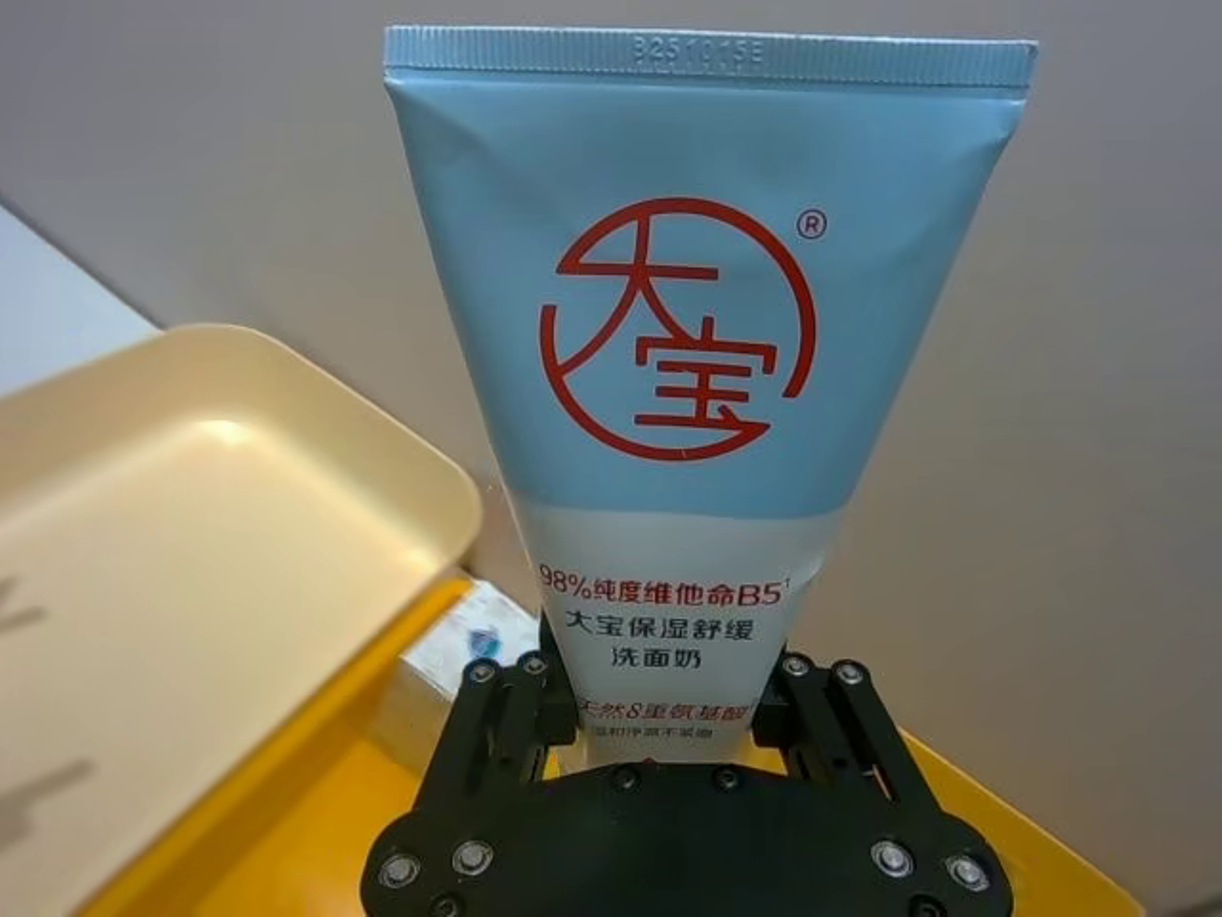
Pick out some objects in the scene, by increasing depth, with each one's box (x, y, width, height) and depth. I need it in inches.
- small white box: [372, 581, 166, 195], 14.3 in
- yellow plastic bin: [86, 581, 1058, 336], 14.4 in
- beige plastic tray: [0, 327, 479, 590], 18.5 in

